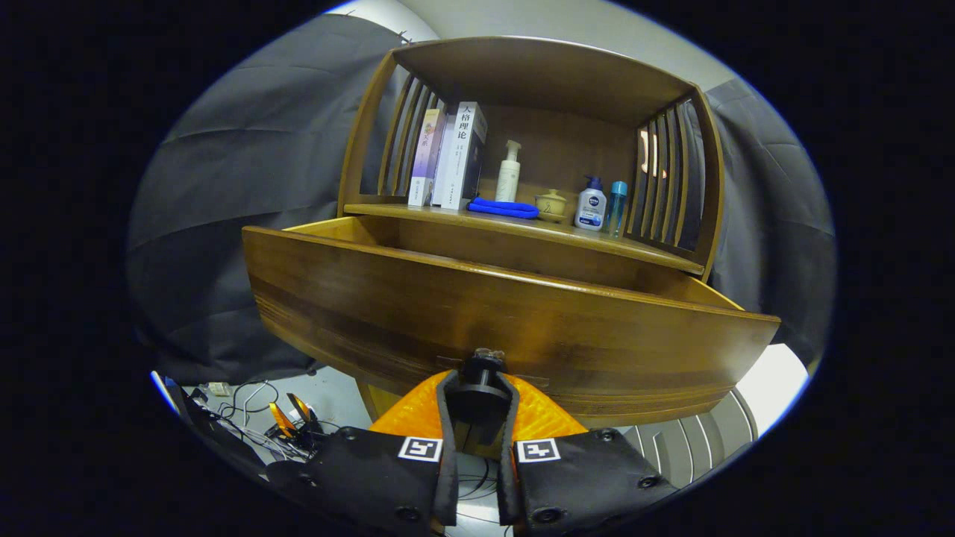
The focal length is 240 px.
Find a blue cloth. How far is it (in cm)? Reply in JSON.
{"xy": [503, 208], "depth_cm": 44.3}
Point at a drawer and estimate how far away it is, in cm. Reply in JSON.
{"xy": [514, 321], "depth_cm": 13.1}
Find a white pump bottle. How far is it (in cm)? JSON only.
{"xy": [509, 173], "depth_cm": 47.2}
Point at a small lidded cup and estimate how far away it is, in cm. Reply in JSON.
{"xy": [551, 205], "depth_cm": 48.4}
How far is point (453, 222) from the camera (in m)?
0.292
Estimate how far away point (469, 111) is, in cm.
36.3
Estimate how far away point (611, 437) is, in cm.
6.2
